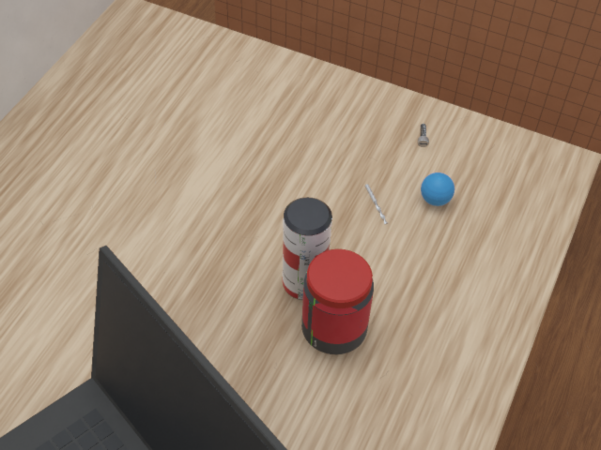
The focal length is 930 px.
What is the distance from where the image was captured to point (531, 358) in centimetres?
193.7

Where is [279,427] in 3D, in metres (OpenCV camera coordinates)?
(-0.023, 0.217, 0.996)

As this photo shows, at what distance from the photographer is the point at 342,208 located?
118.4cm

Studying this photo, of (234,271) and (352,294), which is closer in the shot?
(352,294)

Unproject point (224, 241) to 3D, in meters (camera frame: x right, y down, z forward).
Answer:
(-0.093, 0.020, 1.147)

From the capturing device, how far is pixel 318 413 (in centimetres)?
100.7

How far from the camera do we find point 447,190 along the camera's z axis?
1161mm

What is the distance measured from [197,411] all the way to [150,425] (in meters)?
0.116

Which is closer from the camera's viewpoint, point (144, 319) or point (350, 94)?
point (144, 319)

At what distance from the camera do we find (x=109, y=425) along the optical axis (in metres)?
0.980

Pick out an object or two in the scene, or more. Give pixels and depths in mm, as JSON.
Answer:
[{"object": "jar", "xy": [337, 301], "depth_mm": 968}]

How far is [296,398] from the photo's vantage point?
1018 millimetres

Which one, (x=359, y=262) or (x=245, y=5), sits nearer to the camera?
(x=359, y=262)

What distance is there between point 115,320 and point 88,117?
0.449 metres

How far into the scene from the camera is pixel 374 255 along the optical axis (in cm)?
114.0

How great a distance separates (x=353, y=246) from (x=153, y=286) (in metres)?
0.248

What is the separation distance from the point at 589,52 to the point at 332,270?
30.09 inches

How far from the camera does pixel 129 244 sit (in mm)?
1141
